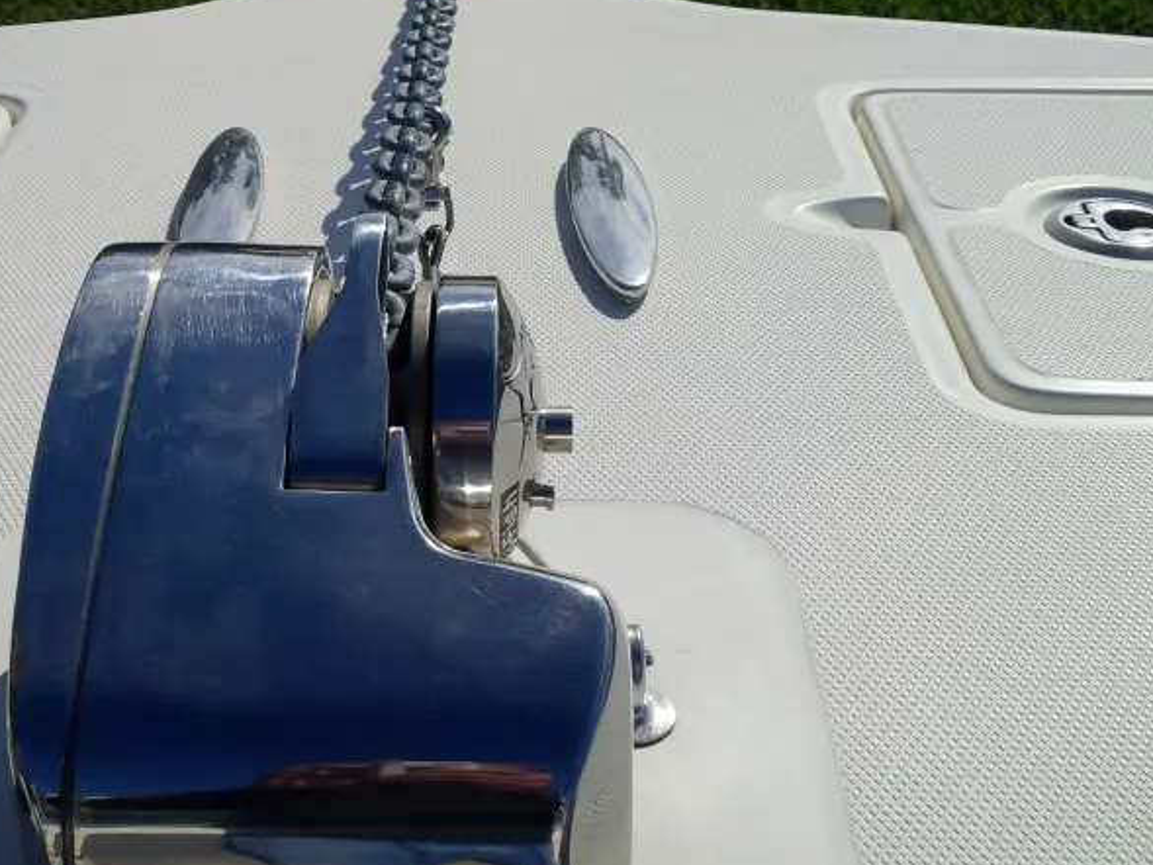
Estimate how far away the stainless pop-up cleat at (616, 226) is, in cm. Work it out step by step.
Endpoints: (589, 127), (636, 304)
Physical size ≈ 10.4 cm
Size in pixels = √((636 - 589)² + (304 - 127)²) = 183 px
Focal length ≈ 1870 px
Distance = focal length · physical size / size in pixels = 1870 · 10.4 / 183 = 106.3 cm
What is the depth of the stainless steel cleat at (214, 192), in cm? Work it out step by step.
Endpoints: (236, 127), (207, 243)
Physical size ≈ 6.8 cm
Size in pixels = √((236 - 207)² + (243 - 127)²) = 120 px
Distance = focal length · physical size / size in pixels = 1870 · 6.8 / 120 = 106.0 cm
